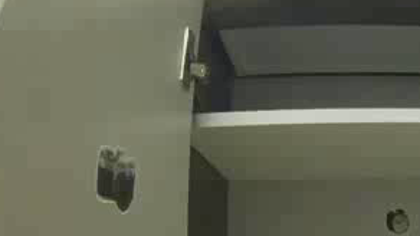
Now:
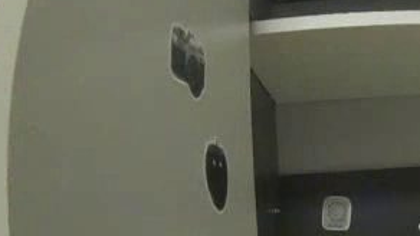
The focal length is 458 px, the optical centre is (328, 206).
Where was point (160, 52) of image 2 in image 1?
[88, 170]
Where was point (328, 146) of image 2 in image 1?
[275, 225]
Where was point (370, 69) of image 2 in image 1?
[312, 156]
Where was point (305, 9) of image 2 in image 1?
[256, 92]
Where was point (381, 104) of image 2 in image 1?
[327, 185]
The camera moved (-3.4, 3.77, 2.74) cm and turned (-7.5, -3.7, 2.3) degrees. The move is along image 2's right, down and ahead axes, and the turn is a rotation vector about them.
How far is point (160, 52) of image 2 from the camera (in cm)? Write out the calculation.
Same point in image 1: (88, 170)
Lens distortion: too large to triangulate
Depth ≈ 16.9 cm
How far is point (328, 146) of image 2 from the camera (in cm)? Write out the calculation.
Same point in image 1: (275, 225)
Lens distortion: too large to triangulate
Depth ≈ 59.3 cm
